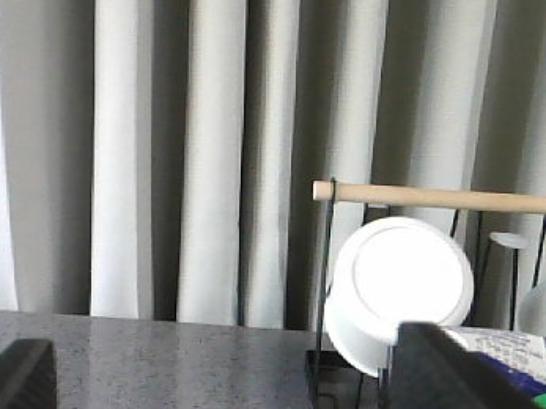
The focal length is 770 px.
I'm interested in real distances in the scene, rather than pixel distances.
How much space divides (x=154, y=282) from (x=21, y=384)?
0.659 meters

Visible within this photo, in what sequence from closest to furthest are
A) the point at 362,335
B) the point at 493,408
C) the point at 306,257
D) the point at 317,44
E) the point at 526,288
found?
the point at 493,408
the point at 362,335
the point at 526,288
the point at 317,44
the point at 306,257

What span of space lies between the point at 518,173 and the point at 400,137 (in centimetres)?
11.5

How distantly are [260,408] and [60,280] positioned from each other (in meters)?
0.257

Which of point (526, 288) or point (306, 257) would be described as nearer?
point (526, 288)

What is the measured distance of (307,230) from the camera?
0.721 meters

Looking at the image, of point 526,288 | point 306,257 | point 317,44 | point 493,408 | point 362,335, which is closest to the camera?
point 493,408

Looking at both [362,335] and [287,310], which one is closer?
[362,335]

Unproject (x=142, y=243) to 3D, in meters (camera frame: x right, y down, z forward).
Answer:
(-0.122, 0.036, 0.716)

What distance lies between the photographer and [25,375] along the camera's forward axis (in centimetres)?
9.7

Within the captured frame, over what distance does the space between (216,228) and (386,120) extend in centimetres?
18.3

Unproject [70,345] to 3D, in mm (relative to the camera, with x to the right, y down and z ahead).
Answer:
(-179, 124, 676)

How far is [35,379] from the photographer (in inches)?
3.96

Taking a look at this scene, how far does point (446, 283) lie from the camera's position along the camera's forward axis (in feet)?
1.596

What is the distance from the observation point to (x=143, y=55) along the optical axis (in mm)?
662

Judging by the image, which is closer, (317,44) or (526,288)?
(526,288)

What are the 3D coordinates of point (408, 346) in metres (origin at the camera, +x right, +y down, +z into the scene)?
(0.019, 0.020, 0.112)

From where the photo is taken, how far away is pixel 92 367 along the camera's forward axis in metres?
0.639

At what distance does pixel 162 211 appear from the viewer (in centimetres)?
72.9

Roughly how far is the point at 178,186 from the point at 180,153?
32 mm

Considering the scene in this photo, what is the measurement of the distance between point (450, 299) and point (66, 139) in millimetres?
394

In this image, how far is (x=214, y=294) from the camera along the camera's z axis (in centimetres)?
73.0

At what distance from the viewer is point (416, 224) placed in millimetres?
503
